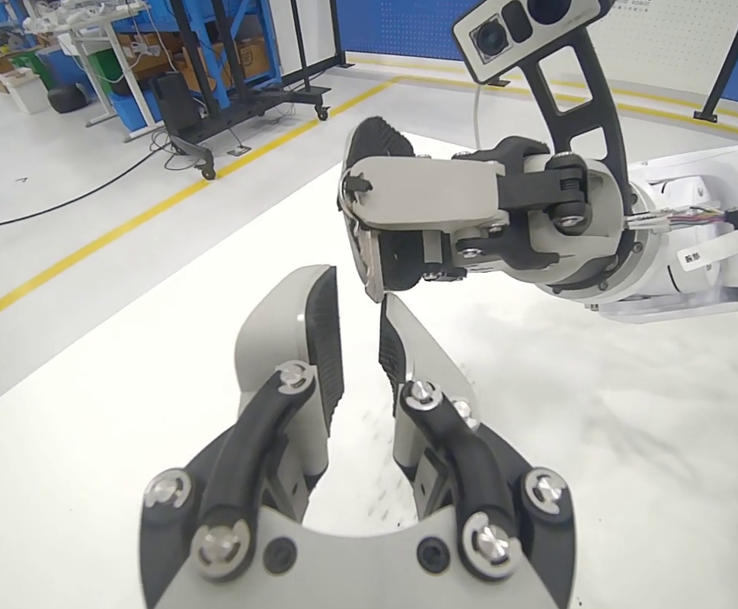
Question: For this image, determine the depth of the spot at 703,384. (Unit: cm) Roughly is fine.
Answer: about 32 cm

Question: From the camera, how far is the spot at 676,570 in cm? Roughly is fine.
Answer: about 23 cm

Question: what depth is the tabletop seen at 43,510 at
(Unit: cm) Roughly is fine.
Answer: about 27 cm

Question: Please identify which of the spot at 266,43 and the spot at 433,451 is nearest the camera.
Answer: the spot at 433,451

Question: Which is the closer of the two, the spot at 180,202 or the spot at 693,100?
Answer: the spot at 180,202

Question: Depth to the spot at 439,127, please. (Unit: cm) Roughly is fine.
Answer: about 238 cm

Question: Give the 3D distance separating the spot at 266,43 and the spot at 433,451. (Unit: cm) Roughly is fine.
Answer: about 344 cm

